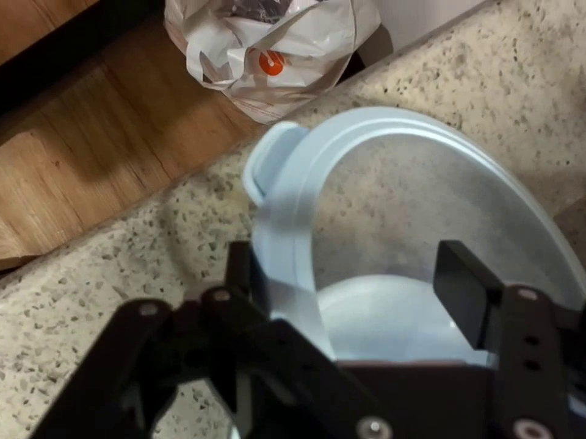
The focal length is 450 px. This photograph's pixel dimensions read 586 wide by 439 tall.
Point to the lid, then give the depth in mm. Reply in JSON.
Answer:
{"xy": [401, 208], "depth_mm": 243}

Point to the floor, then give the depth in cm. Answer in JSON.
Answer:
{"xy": [83, 176], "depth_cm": 98.0}

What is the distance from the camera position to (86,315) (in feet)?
0.655

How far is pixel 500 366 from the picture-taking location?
90 millimetres

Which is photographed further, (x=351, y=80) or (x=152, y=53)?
(x=152, y=53)

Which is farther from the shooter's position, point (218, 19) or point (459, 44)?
point (218, 19)

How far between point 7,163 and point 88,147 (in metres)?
0.173

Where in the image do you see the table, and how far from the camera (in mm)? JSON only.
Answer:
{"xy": [114, 255], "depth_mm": 204}

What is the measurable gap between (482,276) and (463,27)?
17.5 cm

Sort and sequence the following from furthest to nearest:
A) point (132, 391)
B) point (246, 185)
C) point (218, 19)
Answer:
point (218, 19) → point (246, 185) → point (132, 391)

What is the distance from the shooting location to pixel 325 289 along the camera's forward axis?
21.1 cm

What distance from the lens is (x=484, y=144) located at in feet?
0.847

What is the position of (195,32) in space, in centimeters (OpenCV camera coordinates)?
(-16.3, -31.1, 73.3)

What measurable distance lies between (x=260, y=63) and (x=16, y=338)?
2.387 feet

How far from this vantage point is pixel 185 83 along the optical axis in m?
1.048

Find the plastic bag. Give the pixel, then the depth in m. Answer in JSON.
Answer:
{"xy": [292, 60], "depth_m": 0.780}

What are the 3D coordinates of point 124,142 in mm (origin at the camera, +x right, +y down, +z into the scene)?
(-388, -178, 1006)

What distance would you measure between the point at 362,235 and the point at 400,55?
100mm

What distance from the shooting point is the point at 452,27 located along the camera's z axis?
0.842 ft

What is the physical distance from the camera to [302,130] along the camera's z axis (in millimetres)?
206

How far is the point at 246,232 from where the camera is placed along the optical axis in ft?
0.724
